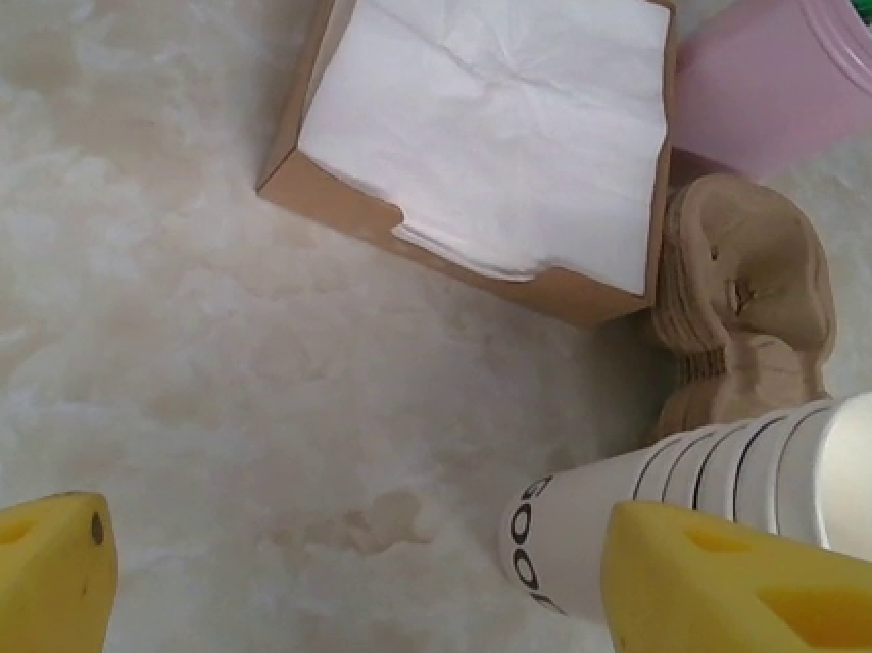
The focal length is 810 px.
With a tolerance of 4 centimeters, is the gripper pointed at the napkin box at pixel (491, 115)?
no
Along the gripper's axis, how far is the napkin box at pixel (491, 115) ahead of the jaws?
approx. 34.6 centimeters
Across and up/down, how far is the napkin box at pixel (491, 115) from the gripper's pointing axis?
right 7.0 centimeters, down 5.5 centimeters
